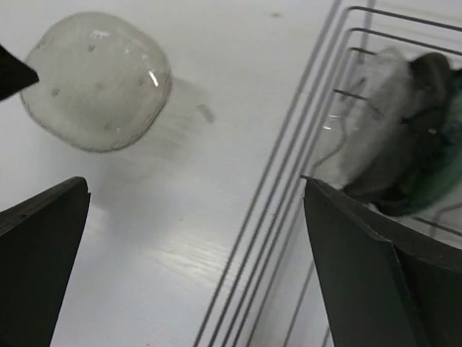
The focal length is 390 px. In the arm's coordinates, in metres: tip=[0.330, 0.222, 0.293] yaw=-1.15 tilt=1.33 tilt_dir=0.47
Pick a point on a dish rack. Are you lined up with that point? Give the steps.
Dish rack: pixel (265, 323)
Spot straight below the gripper: (255, 275)
Offset right in the image ≈ 0.008 m
Offset up in the image ≈ -0.044 m
Image right, in the arm's axes = (cos(yaw), sin(yaw)) = (cos(-1.15), sin(-1.15)) = (0.408, -0.913)
Image up, in the arm's axes = (-sin(yaw), cos(yaw)) = (0.913, 0.408)
Move = offset right · image right + offset up · image up = 0.008 · (0.408, -0.913) + (-0.044) · (0.913, 0.408) = (-0.037, -0.025) m
New position = tip + move = (0.330, 0.222) + (-0.037, -0.025) = (0.293, 0.197) m
Distance to move = √((-0.037)² + (-0.025)²) = 0.045 m
Lined up (within 0.02 m)? 0.045 ≥ 0.02, so no
